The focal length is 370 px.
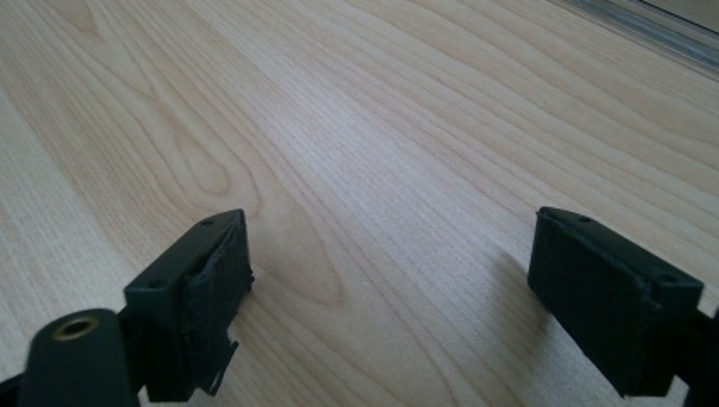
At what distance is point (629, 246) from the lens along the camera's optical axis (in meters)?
0.068

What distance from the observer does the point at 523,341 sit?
94 millimetres

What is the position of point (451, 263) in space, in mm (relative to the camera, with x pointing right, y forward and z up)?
(26, 105, -17)

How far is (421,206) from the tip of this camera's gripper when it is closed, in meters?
0.012

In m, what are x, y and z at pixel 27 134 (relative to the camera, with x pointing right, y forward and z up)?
(-0.115, 0.127, 0.024)

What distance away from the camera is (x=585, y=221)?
79 mm

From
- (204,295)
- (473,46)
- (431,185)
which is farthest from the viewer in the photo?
(473,46)

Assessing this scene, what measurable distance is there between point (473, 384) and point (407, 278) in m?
0.030

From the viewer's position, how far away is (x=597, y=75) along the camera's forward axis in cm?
14.2

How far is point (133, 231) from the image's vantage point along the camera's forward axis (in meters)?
0.109

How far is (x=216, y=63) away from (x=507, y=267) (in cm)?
12.9

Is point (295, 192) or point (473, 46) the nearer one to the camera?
point (295, 192)

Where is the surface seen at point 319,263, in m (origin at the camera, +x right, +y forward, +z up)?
(-0.011, 0.105, -0.017)

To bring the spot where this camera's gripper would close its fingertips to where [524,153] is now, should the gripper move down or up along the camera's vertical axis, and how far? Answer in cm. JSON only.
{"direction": "up", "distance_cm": 2.3}

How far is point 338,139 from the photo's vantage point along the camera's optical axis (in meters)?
0.126

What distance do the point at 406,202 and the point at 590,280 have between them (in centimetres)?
5.6

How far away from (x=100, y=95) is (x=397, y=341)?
0.137m

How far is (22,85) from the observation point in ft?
0.456

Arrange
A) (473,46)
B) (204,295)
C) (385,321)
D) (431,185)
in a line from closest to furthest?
(204,295) < (385,321) < (431,185) < (473,46)

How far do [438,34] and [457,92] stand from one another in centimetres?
3.4

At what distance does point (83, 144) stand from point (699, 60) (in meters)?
0.233

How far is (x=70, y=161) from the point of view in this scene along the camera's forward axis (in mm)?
122

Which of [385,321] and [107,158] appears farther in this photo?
[107,158]

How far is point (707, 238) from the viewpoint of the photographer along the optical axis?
10.9 centimetres

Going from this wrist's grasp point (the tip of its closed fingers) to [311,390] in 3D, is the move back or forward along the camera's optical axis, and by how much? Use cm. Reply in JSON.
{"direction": "back", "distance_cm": 2.3}

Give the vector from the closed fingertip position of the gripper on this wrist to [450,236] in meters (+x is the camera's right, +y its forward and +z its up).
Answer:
(0.018, -0.004, -0.003)

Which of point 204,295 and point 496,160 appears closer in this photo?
point 204,295
